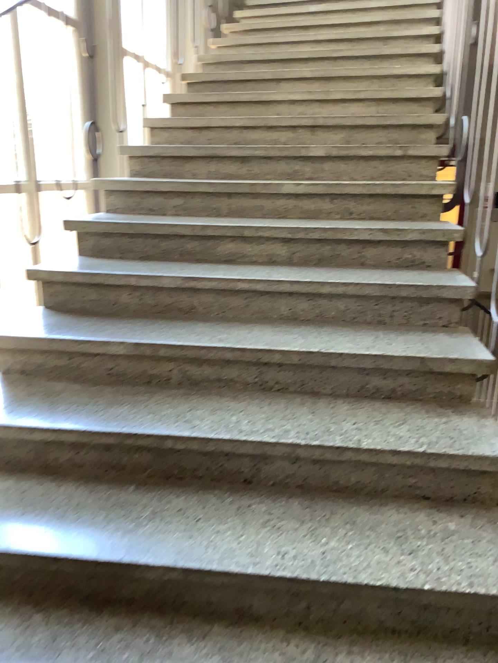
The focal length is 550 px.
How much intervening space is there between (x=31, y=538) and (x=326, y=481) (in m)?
0.75

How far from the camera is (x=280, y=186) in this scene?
8.31 ft

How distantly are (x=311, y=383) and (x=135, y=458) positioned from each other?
573 mm

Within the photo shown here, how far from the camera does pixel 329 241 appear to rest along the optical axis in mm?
2182

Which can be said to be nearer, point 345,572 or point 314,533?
point 345,572

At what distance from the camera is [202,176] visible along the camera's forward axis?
262 cm

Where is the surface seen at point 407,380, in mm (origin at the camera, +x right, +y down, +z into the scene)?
(479, 170, 1660)

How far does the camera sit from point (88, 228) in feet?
7.50

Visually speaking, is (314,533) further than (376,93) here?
No

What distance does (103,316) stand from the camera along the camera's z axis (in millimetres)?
2039

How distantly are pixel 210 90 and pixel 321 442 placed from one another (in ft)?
8.68

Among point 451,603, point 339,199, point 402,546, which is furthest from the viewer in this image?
point 339,199

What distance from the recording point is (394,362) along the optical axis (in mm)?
1661

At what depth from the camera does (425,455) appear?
1411mm

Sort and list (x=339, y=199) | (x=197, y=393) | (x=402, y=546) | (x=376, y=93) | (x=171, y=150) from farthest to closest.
(x=376, y=93), (x=171, y=150), (x=339, y=199), (x=197, y=393), (x=402, y=546)

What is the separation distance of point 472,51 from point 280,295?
47.2 inches

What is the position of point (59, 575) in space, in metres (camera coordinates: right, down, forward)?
(-0.43, 0.57, 1.25)

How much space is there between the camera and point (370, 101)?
9.87 feet

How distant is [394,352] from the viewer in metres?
1.68

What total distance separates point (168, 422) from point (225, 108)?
2.22 meters

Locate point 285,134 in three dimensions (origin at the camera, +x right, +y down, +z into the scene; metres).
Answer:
(0.20, -0.99, 2.88)

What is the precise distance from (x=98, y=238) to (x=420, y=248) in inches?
51.4

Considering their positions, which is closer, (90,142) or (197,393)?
(197,393)
